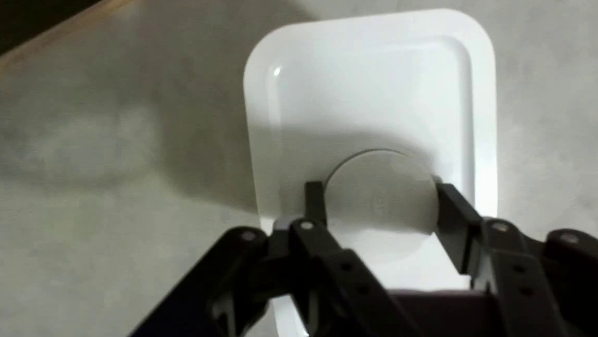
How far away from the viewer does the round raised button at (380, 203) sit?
Its depth is about 0.16 metres.
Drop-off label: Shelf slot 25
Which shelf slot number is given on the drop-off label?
Slot 25
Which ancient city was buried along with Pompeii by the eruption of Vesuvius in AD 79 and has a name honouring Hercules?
Herculaneum
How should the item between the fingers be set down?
Lower it gently, then release.
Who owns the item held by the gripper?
The photo can't tell.
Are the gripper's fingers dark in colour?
Yes, the gripper's fingers are black.
